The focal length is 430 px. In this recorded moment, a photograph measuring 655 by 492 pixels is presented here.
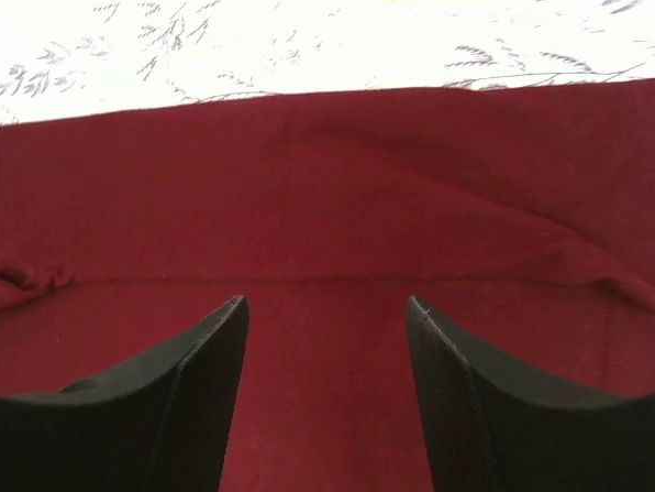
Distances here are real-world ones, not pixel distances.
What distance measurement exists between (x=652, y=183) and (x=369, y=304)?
145mm

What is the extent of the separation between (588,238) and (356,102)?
0.132 m

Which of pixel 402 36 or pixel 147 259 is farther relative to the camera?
pixel 147 259

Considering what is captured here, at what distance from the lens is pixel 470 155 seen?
214 millimetres

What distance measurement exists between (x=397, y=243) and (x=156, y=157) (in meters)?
0.157

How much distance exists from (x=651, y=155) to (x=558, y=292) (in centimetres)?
7.4

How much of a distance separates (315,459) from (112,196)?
0.206 meters

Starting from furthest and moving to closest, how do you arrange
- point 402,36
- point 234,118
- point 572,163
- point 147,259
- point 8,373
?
point 8,373, point 147,259, point 234,118, point 402,36, point 572,163

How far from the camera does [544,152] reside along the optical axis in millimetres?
206

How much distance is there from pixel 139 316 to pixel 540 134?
0.255 metres

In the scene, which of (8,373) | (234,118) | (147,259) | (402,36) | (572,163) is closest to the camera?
(572,163)

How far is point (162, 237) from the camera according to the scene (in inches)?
10.57

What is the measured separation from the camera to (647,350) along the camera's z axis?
0.198 metres

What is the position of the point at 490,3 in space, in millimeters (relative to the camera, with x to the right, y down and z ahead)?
(81, -120, 213)

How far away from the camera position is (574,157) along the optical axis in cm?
20.3

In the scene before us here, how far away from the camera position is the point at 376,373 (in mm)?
236

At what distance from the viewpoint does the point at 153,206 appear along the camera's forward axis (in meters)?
0.269

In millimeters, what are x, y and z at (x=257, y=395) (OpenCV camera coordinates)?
(-42, 89, 257)

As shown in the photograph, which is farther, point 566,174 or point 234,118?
point 234,118

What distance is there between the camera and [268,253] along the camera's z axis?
24.9cm

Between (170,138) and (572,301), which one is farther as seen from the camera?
(170,138)

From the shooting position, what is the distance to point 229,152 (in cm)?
25.2

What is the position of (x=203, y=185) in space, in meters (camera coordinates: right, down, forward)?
(-0.074, -0.036, 0.258)
